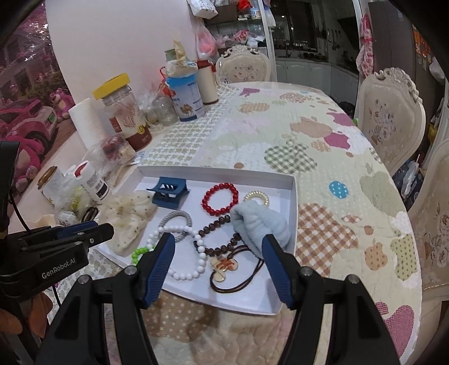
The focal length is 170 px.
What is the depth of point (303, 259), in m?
0.199
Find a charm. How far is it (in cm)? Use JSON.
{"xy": [220, 264], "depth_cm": 21.3}
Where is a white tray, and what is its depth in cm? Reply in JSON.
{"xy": [258, 298], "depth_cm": 17.8}
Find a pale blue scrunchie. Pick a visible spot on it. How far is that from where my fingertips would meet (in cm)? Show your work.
Where the fingertips would meet: at (217, 239), depth ≈ 12.9 cm
Pale blue scrunchie: at (253, 219), depth ≈ 21.1 cm
Ahead = object depth - fingertip depth = 21.1 - 12.9 = 8.2 cm
Right of the fingertips ≈ 4.5 cm
Down from the fingertips ≈ -0.1 cm
Straight-line distance = √(ahead² + right² + down²) = √(8.2² + 4.5² + (-0.1)²) = 9.4 cm
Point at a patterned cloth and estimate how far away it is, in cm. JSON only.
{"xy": [353, 216], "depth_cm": 21.5}
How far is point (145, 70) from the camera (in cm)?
60.9
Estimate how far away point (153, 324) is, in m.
0.172
